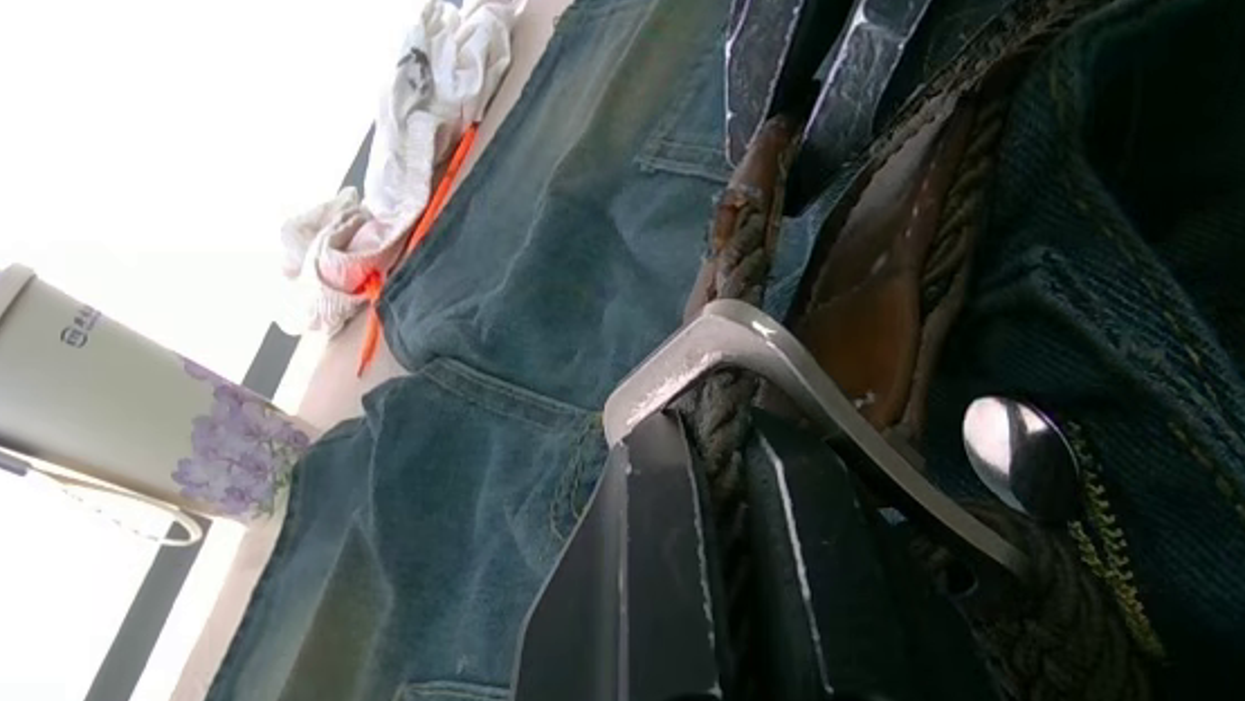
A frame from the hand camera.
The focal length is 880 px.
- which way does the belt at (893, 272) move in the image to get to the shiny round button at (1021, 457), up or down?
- Down
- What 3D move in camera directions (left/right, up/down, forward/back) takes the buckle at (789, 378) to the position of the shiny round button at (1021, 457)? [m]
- Right: 0.03 metres; down: 0.01 metres; forward: 0.01 metres
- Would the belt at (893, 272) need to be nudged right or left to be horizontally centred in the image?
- Left
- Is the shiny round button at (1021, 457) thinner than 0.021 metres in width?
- Yes
